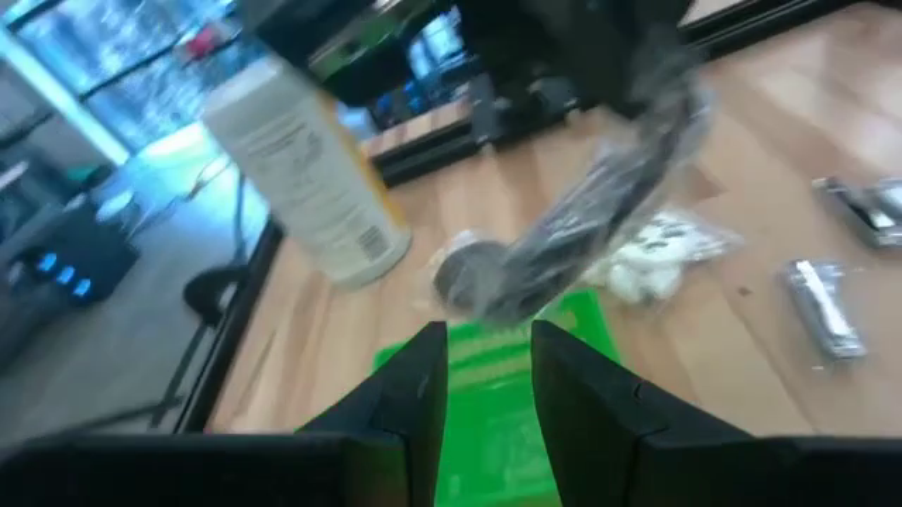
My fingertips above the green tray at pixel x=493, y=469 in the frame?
yes
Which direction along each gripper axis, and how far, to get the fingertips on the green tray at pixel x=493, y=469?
right: 1.4 cm, then down: 16.3 cm, then forward: 12.2 cm
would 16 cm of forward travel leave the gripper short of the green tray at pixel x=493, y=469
no
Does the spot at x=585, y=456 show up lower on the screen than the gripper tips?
yes
